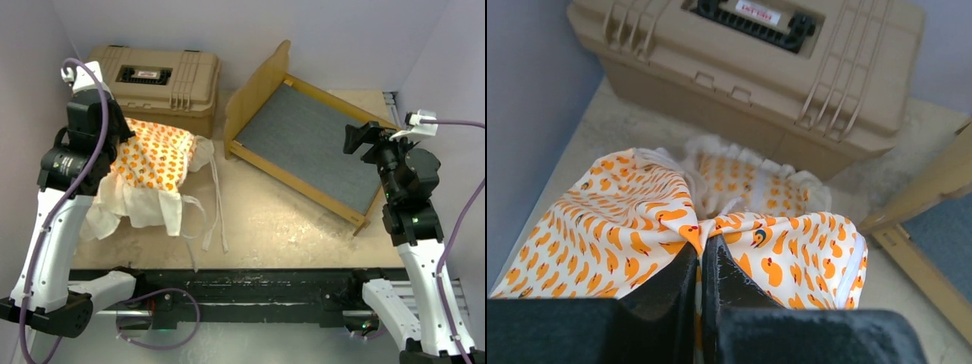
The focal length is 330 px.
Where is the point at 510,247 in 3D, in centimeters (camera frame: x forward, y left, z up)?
(48.6, 33.4, -10.0)

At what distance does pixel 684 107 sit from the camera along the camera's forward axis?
0.521 metres

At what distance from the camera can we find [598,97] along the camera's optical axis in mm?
582

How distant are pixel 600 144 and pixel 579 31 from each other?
0.195 metres

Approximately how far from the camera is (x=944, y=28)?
52.2cm

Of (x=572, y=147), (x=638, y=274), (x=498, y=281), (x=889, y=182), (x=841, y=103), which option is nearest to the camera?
(x=638, y=274)

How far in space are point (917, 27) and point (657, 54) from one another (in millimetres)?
341

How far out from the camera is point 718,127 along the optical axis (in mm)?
539

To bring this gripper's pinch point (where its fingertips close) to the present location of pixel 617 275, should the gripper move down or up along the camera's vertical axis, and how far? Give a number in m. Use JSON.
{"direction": "down", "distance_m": 0.019}

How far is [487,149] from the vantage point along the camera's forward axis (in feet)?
1.314

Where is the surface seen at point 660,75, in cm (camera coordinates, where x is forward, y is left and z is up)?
(42.5, 9.1, 13.9)

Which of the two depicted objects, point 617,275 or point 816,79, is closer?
point 617,275

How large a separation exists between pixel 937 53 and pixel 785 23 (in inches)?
12.97

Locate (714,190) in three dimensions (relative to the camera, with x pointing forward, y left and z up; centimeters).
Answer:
(48.7, 2.3, -1.2)

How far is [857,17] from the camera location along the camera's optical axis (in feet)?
1.375

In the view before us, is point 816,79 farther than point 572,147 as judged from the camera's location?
No

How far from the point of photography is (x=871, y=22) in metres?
0.421

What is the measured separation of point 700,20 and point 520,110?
10.76 inches

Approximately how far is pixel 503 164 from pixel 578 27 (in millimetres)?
208

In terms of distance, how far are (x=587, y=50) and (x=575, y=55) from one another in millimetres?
32

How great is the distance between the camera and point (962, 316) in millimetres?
445

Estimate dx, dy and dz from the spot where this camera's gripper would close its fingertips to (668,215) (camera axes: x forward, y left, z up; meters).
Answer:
(0.004, 0.019, 0.010)

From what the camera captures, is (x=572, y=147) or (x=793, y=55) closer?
(x=793, y=55)

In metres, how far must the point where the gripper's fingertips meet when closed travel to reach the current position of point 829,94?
0.286

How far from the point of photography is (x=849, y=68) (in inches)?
15.34

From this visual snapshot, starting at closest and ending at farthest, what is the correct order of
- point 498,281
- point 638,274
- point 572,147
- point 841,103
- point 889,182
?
point 638,274
point 841,103
point 498,281
point 572,147
point 889,182

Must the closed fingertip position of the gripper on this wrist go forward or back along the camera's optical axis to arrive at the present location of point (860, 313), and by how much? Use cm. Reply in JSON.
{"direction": "back", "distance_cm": 11.4}
